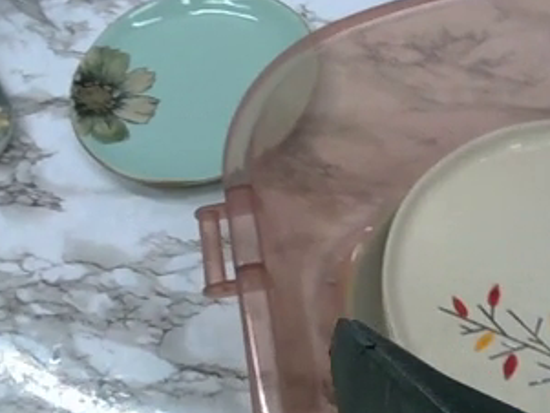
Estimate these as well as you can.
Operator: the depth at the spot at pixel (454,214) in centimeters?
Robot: 43 cm
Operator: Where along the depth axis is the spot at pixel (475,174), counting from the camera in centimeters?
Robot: 44 cm
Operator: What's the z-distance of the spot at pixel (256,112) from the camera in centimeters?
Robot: 36 cm
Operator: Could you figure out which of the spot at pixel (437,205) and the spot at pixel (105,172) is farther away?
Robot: The spot at pixel (105,172)
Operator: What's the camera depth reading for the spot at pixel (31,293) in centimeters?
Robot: 50 cm
